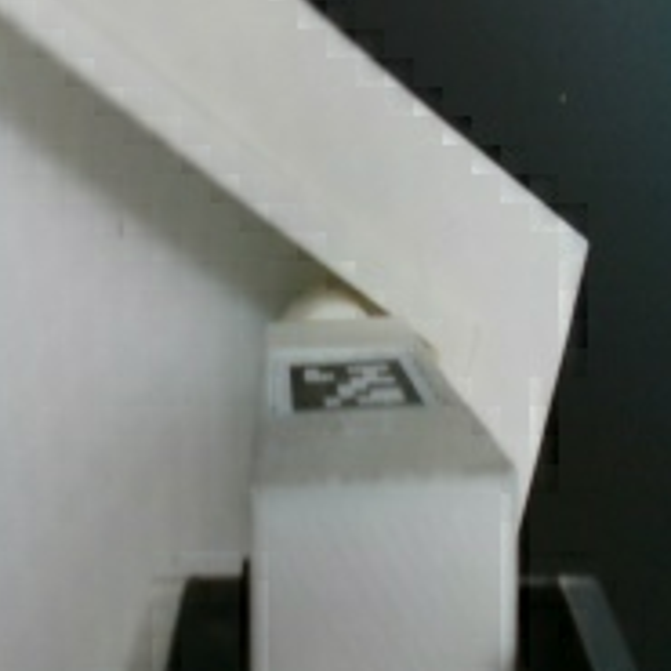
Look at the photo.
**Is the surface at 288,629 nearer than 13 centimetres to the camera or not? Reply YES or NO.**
YES

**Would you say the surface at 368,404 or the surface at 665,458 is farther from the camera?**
the surface at 665,458

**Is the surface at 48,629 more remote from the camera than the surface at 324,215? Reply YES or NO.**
YES

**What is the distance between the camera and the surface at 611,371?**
16.7 centimetres

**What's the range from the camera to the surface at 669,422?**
17.1 centimetres

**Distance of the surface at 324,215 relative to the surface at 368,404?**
4.7 centimetres

